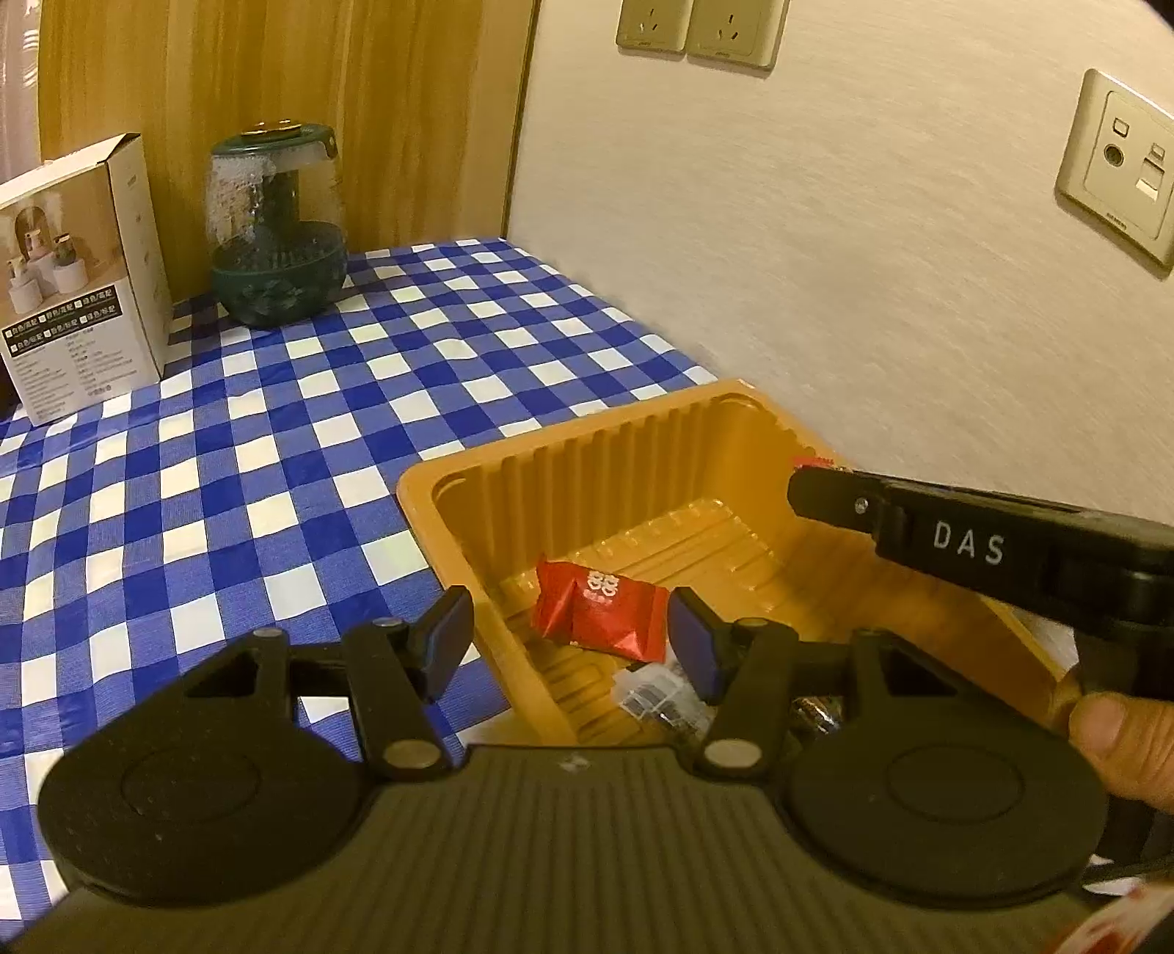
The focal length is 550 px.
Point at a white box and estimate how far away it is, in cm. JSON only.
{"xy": [119, 306], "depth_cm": 28.0}
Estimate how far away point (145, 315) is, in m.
0.31
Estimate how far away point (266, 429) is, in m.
0.32
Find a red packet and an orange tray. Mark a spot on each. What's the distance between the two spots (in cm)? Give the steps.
Red packet: pixel (585, 607), depth: about 22.7 cm
Orange tray: pixel (670, 492), depth: about 30.6 cm
Offset in the image plane: about 6.7 cm
Depth offset = 30.6 - 22.7 = 7.9 cm
Distance = sqrt(offset in the image plane^2 + depth offset^2) = sqrt(6.7^2 + 7.9^2) = 10.4 cm
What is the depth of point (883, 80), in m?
0.24
